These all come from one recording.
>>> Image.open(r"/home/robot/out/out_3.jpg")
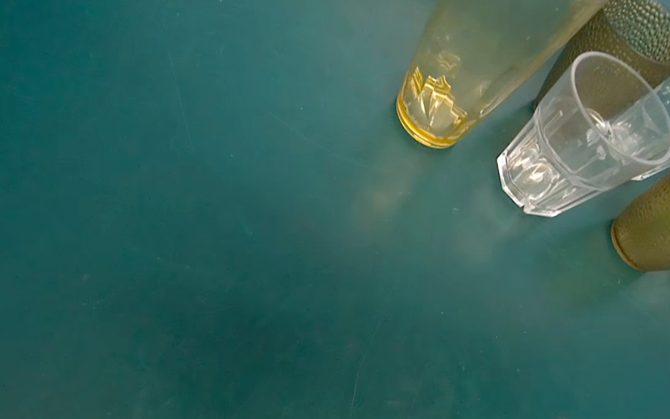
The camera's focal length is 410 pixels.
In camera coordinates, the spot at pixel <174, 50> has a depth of 11.1 in.
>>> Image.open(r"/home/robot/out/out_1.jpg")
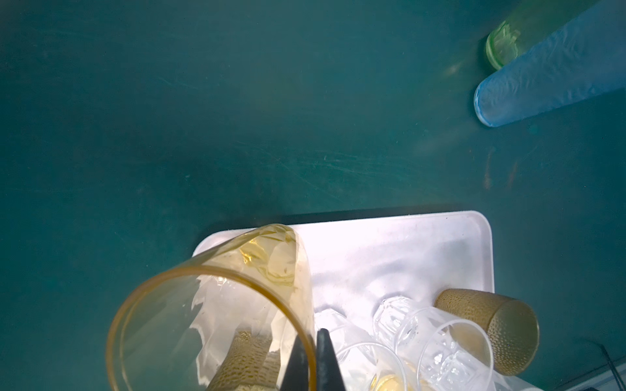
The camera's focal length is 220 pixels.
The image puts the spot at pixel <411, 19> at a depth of 11.3 in.
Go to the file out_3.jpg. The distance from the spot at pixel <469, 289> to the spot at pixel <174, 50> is 9.6 in.
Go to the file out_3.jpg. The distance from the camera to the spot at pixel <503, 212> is 12.1 in.
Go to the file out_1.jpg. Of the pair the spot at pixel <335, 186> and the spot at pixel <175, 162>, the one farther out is the spot at pixel <335, 186>.
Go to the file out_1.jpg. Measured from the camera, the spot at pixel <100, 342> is 8.1 in away.
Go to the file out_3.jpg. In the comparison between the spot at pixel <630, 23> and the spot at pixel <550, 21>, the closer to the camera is the spot at pixel <550, 21>.
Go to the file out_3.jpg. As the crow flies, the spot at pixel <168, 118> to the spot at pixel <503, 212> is 9.4 in.
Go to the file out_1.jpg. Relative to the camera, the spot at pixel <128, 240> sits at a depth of 8.3 in.
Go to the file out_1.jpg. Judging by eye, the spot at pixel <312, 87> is 10.0 in from the camera.
